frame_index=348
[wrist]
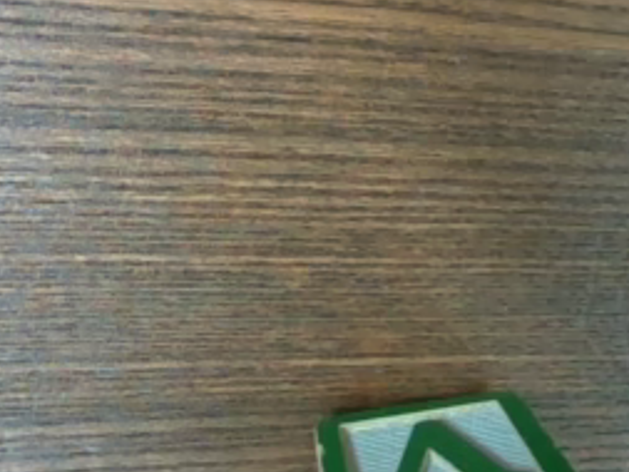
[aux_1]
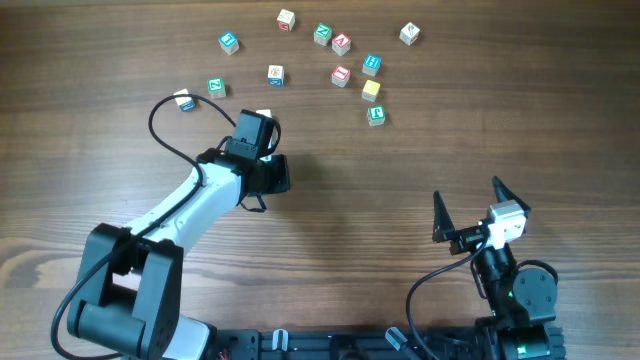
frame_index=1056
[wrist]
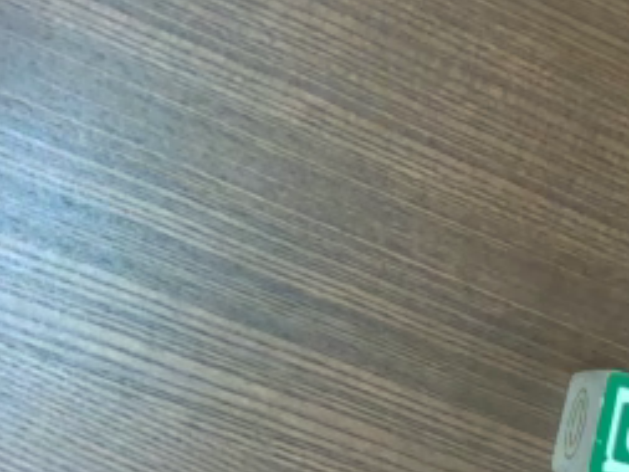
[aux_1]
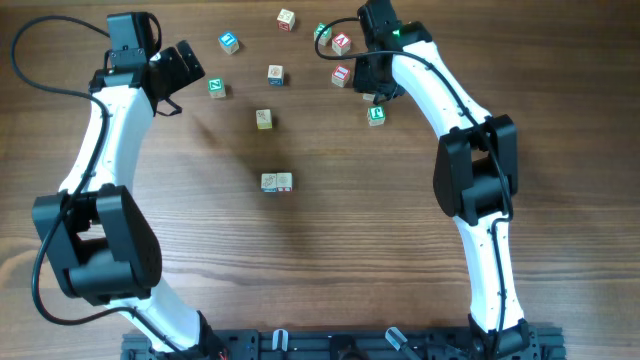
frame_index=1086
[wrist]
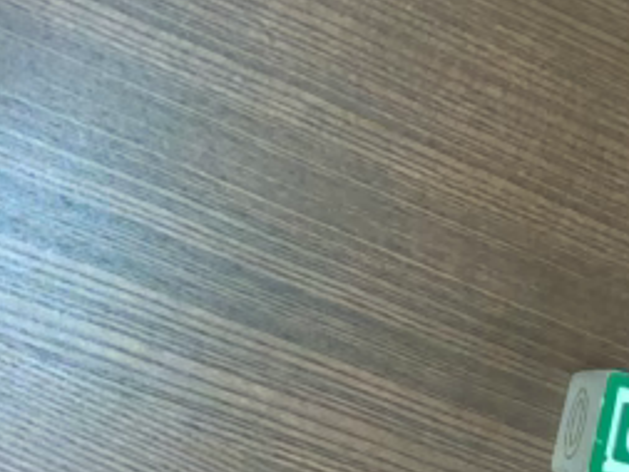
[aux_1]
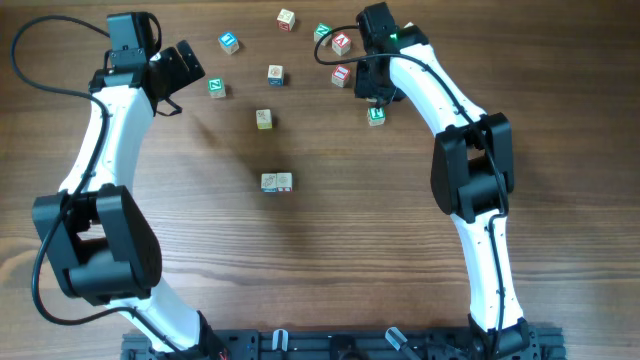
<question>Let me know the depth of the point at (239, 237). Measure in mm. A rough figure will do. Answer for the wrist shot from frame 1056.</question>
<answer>about 238 millimetres</answer>
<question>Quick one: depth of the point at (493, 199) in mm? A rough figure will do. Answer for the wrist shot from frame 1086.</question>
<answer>about 241 millimetres</answer>
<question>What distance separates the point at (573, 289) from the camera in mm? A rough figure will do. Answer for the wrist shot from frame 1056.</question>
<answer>about 236 millimetres</answer>
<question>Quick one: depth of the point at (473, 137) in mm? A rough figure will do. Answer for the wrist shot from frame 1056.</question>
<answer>about 246 millimetres</answer>
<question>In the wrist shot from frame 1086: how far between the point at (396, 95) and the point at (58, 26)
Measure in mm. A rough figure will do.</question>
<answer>about 99 millimetres</answer>
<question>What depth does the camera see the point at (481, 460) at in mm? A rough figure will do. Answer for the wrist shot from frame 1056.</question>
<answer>about 226 millimetres</answer>
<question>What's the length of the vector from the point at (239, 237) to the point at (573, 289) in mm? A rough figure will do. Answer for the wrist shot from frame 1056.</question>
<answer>about 99 millimetres</answer>
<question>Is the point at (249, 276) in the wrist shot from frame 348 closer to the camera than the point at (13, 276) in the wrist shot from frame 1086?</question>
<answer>yes</answer>
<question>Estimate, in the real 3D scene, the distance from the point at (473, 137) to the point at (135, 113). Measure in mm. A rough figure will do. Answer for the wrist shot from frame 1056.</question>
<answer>about 99 millimetres</answer>
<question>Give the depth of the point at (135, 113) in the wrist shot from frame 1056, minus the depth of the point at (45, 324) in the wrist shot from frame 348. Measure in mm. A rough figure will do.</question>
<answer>131 millimetres</answer>
